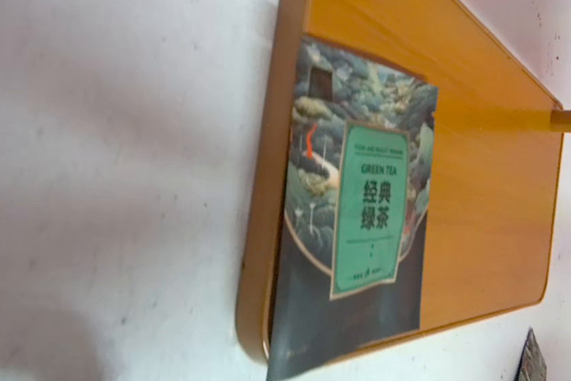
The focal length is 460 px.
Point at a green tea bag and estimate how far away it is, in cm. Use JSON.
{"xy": [355, 216], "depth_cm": 14.3}
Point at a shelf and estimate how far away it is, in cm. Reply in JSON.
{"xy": [482, 187], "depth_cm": 23.2}
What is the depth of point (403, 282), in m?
0.169
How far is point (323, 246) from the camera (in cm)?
13.5
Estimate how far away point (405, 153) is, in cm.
16.1
